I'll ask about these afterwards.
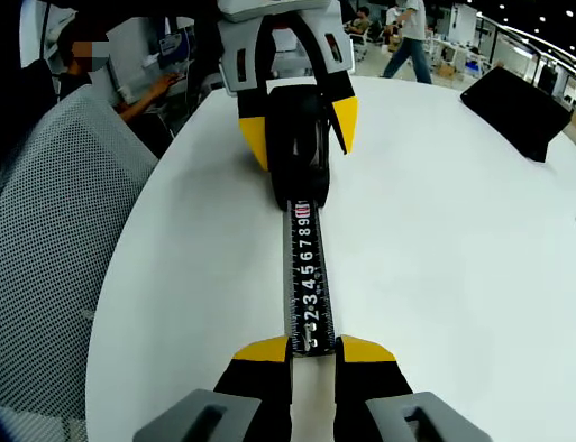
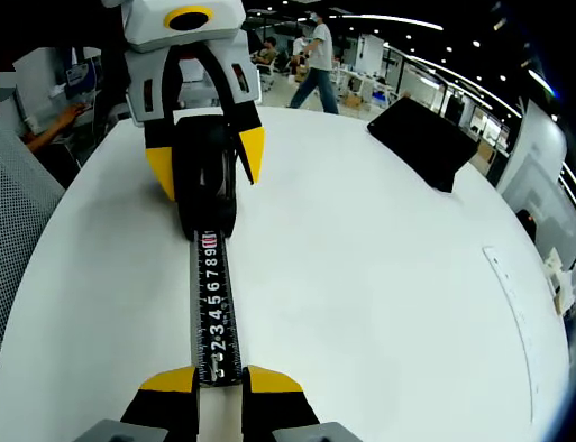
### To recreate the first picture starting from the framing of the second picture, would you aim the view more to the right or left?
left

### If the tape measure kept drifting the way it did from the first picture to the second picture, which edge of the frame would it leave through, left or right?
left

